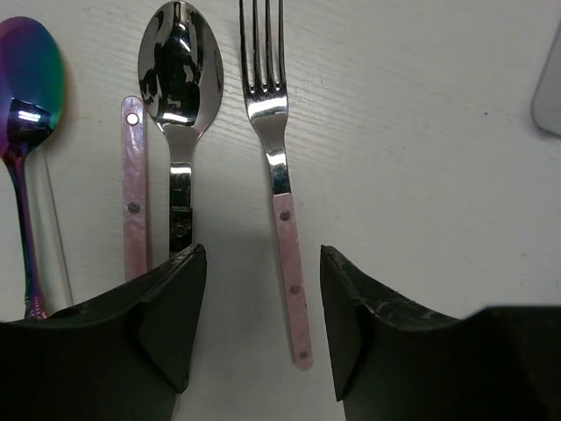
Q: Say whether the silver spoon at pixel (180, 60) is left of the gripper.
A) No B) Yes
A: B
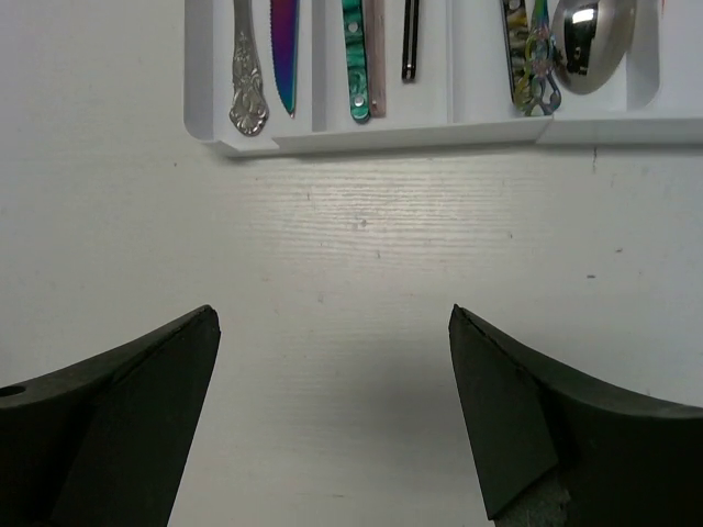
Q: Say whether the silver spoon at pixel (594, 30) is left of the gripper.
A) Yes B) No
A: B
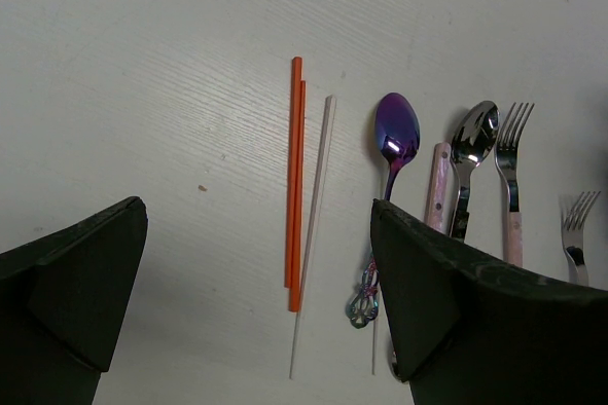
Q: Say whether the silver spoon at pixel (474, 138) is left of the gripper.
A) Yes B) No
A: B
